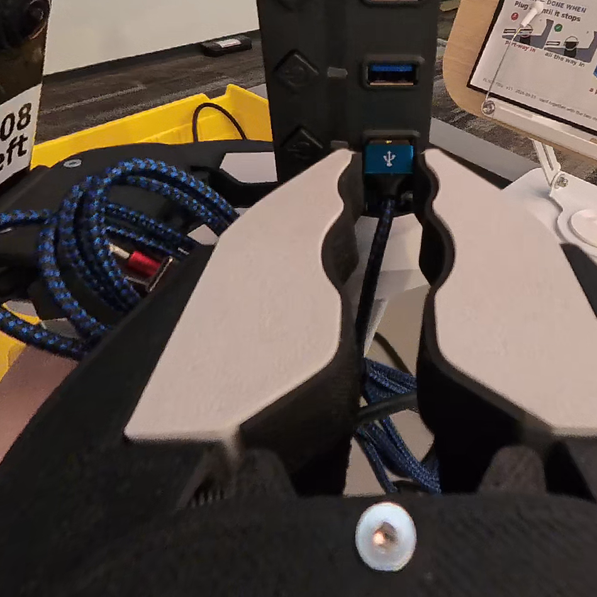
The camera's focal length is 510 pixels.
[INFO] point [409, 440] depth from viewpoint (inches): 13.8
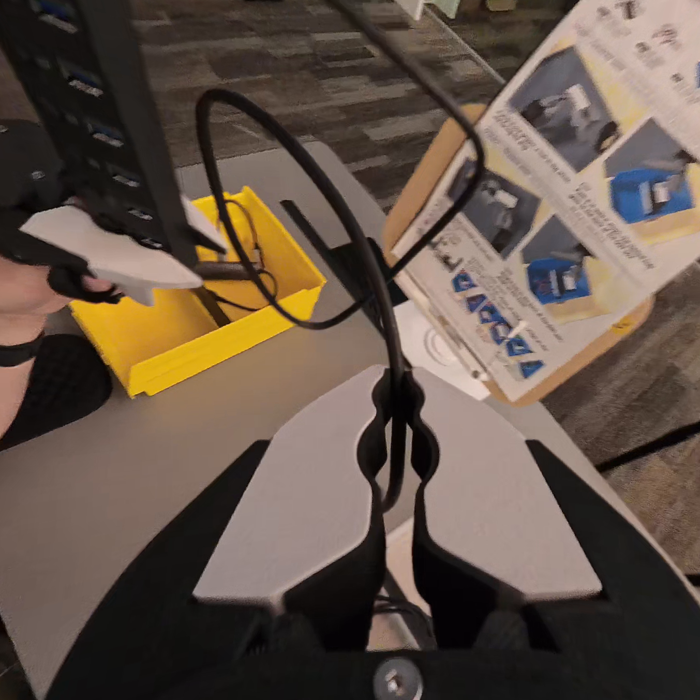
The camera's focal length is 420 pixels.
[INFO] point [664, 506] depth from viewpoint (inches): 54.6
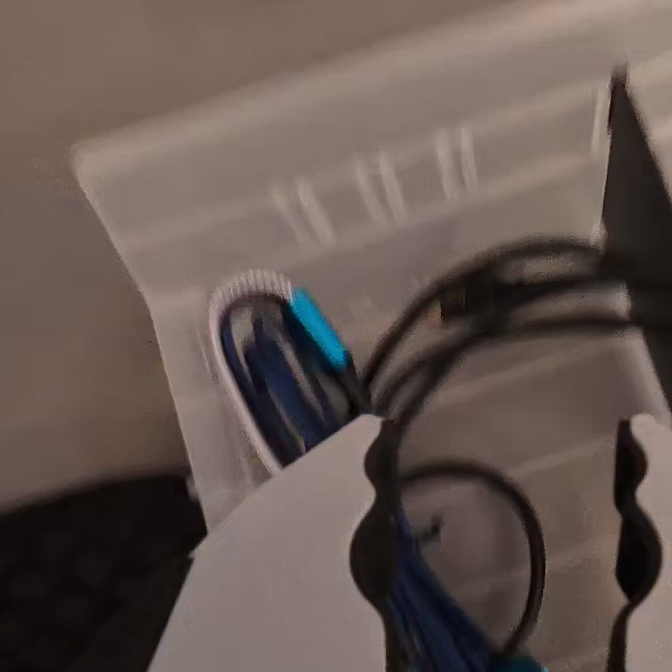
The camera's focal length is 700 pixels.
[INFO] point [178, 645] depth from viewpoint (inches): 3.2
